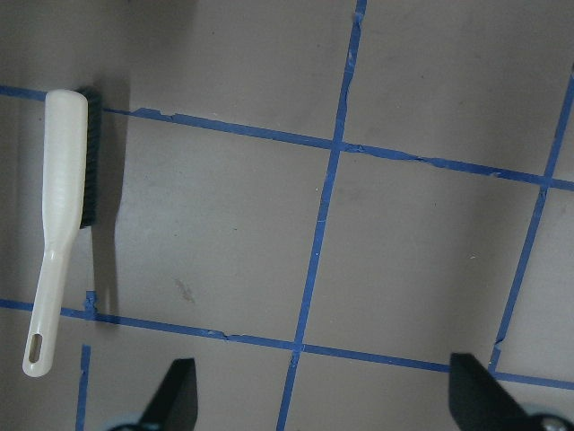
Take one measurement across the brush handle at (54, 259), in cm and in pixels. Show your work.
Physical size: about 27.8 cm
Opposite edges: (44, 374), (69, 91)
Size in the image = sqrt((69 - 44)^2 + (374 - 91)^2) = 284 px
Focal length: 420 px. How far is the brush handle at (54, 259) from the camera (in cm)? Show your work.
Distance from the camera = focal length * physical size / size in the image = 420 * 27.8 / 284 = 41.1 cm
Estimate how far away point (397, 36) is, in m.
0.426
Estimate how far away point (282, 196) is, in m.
0.459
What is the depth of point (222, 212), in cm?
46.1
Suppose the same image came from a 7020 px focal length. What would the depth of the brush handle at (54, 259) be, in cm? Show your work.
Distance from the camera = focal length * physical size / size in the image = 7020 * 27.8 / 284 = 687.2 cm
